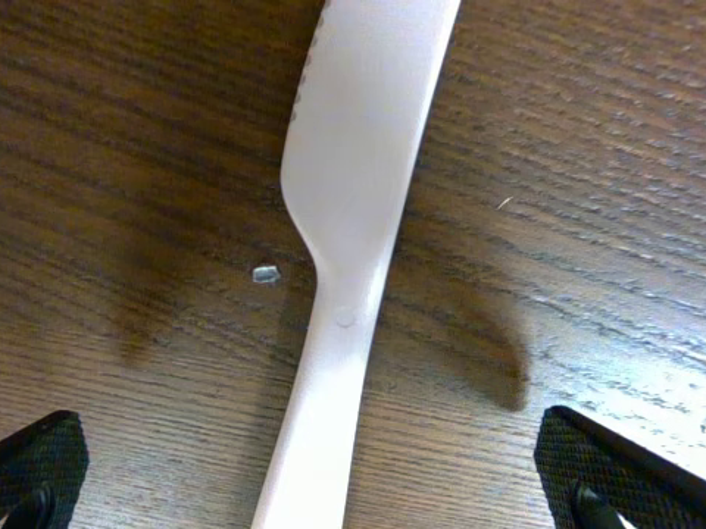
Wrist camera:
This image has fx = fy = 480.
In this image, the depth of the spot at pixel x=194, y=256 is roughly 9 centimeters.
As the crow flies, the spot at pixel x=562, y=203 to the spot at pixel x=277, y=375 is 7 centimeters.
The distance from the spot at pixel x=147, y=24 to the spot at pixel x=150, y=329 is 6 centimeters.
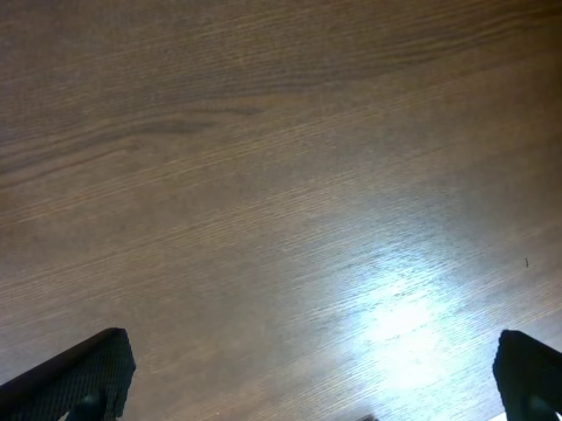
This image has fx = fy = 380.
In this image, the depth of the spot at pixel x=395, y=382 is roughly 37 centimeters.
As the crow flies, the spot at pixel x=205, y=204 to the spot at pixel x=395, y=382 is 26 centimeters.
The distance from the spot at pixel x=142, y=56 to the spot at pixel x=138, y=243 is 14 centimeters.
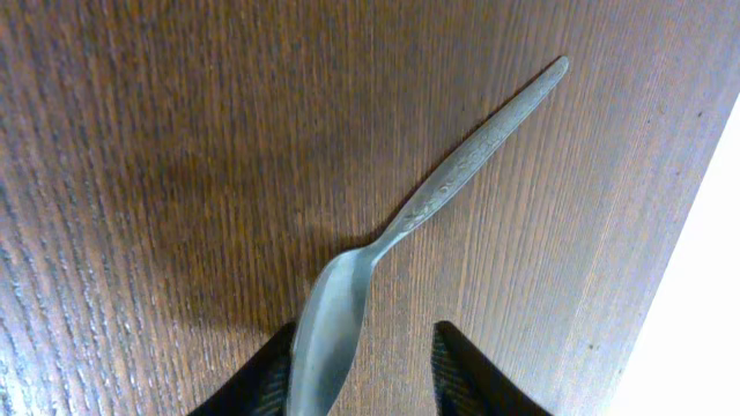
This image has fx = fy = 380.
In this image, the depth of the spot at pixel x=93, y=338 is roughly 7 centimeters.
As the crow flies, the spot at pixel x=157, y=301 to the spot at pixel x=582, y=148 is 15 centimeters.
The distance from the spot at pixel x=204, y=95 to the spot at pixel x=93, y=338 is 5 centimeters.
